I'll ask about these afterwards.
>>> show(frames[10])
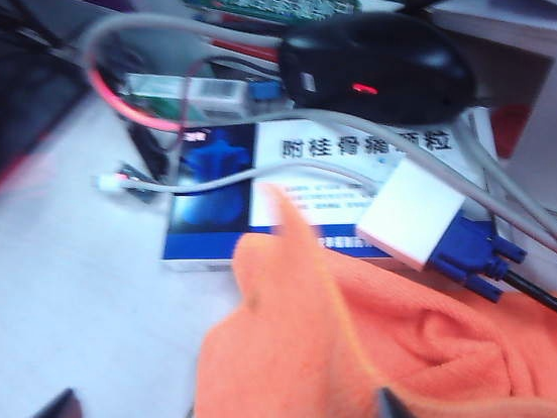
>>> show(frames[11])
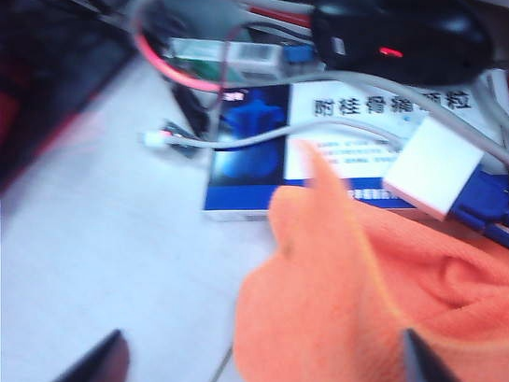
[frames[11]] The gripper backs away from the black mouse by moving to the left.
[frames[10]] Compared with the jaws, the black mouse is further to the right in the image.
